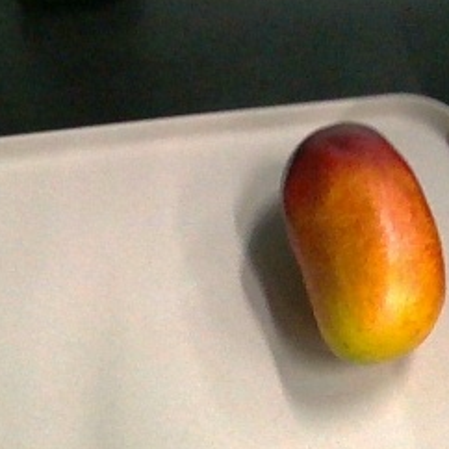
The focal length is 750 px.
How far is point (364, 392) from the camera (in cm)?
30.0
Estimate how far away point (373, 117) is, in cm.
41.2
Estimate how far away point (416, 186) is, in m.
0.315
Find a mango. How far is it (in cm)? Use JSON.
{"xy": [362, 230], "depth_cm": 29.3}
